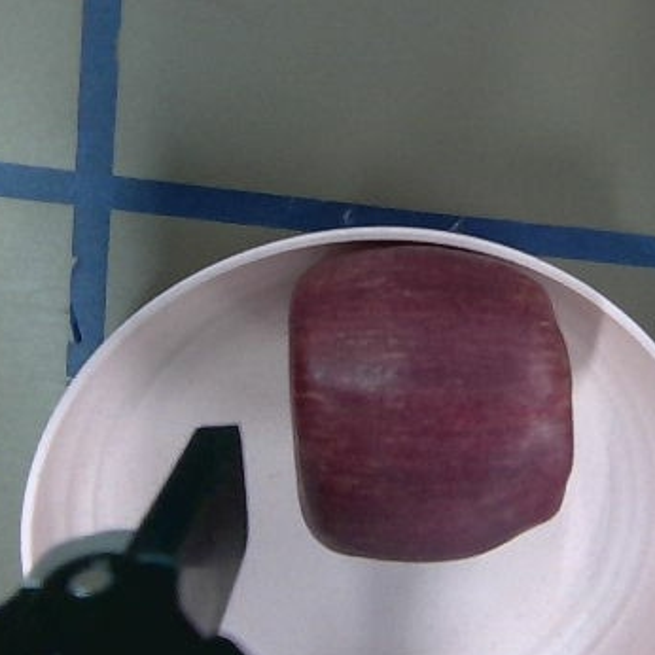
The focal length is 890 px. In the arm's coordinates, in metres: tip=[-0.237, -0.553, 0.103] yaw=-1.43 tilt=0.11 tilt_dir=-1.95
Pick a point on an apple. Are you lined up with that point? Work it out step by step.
Apple: pixel (430, 366)
Where the gripper would land: (486, 382)
Offset right in the image: about -0.012 m
Offset up in the image: about 0.004 m
Image right, in the arm's axes = (cos(yaw), sin(yaw)) = (cos(-1.43), sin(-1.43)) = (0.140, -0.990)
Image up, in the arm's axes = (-sin(yaw), cos(yaw)) = (0.990, 0.140)
Move = offset right * image right + offset up * image up = -0.012 * (0.140, -0.990) + 0.004 * (0.990, 0.140) = (0.002, 0.012) m
Goal = tip + move = (-0.237, -0.553) + (0.002, 0.012) = (-0.235, -0.541) m
Length of the move = sqrt(0.002^2 + 0.012^2) = 0.012 m
Lined up (within 0.02 m)? 0.012 < 0.02, so yes
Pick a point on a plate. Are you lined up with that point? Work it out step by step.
Plate: pixel (589, 602)
Where the gripper would land: (486, 382)
Offset right in the image: about 0.042 m
Offset up in the image: about -0.111 m
Image right, in the arm's axes = (cos(yaw), sin(yaw)) = (cos(-1.43), sin(-1.43)) = (0.140, -0.990)
Image up, in the arm's axes = (-sin(yaw), cos(yaw)) = (0.990, 0.140)
Move = offset right * image right + offset up * image up = 0.042 * (0.140, -0.990) + (-0.111) * (0.990, 0.140) = (-0.104, -0.057) m
Goal = tip + move = (-0.237, -0.553) + (-0.104, -0.057) = (-0.341, -0.610) m
Length of the move = sqrt((-0.104)^2 + (-0.057)^2) = 0.119 m
Lined up (within 0.02 m)? 0.119 >= 0.02, so no
